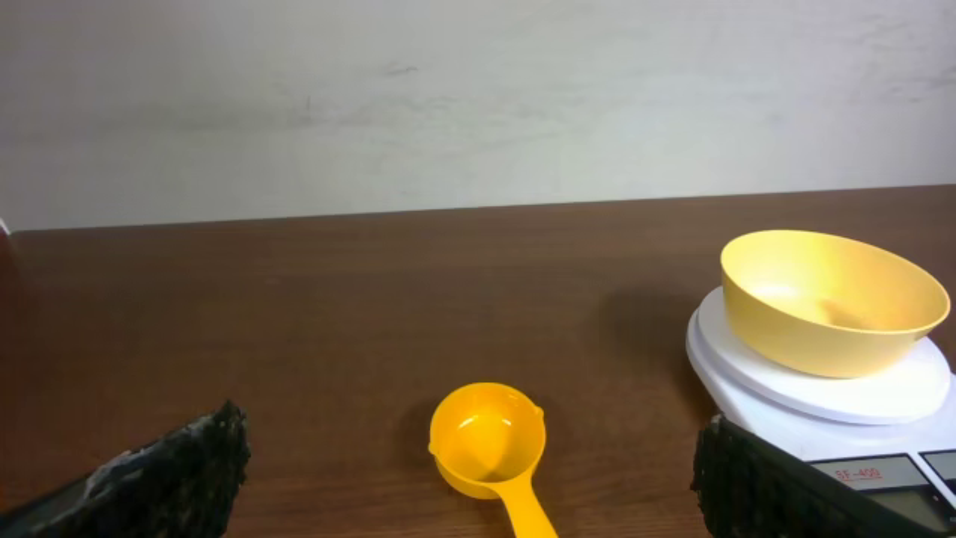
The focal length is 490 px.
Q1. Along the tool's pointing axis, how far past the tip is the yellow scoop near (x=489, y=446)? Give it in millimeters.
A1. approx. 148 millimeters

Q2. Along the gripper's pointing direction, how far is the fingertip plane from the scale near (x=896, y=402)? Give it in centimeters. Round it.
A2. approx. 14 centimeters

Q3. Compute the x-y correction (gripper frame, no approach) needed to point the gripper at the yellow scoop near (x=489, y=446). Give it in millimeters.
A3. 7 millimeters to the right, 155 millimeters down

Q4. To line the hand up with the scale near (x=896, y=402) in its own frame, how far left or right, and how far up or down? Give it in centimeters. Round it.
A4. 24 centimeters to the right, 12 centimeters down

